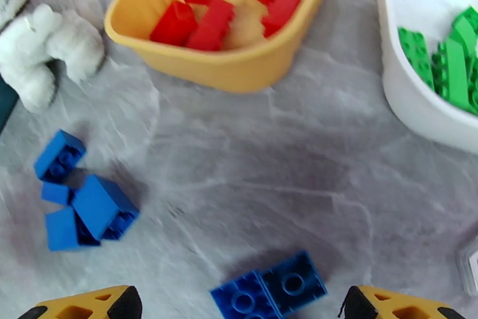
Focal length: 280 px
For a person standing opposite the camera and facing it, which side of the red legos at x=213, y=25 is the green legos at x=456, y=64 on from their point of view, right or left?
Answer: left
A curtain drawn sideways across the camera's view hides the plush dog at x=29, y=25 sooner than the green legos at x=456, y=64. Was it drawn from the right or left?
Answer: left
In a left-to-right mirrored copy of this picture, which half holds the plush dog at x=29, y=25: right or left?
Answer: right
